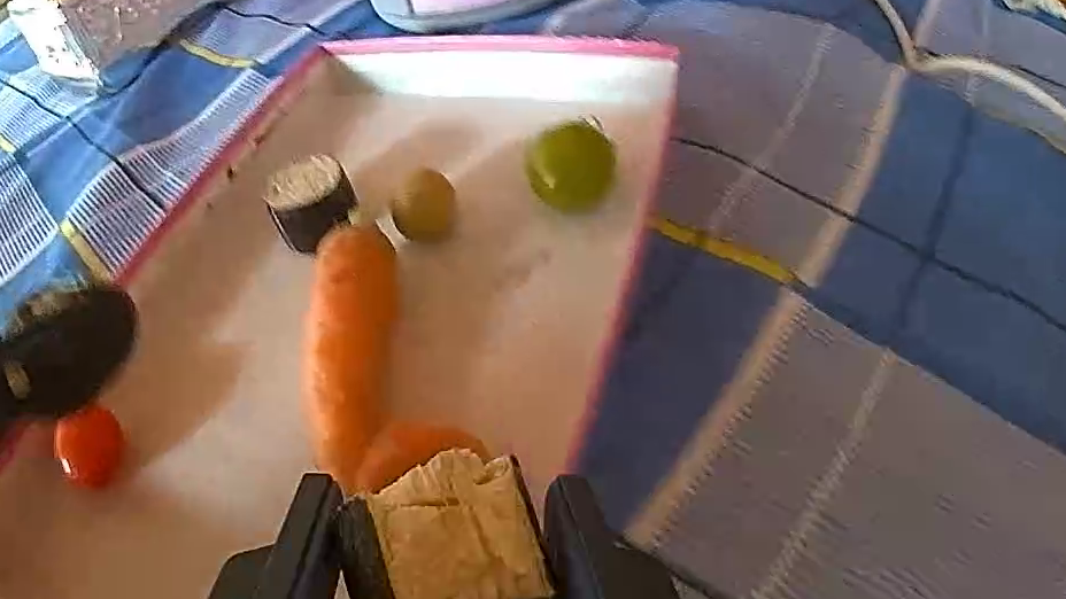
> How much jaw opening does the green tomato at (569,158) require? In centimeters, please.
3.3 cm
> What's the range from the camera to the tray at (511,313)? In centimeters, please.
23.7 cm
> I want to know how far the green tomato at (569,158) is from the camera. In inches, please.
9.6 in
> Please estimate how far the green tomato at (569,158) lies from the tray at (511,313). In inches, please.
2.3 in
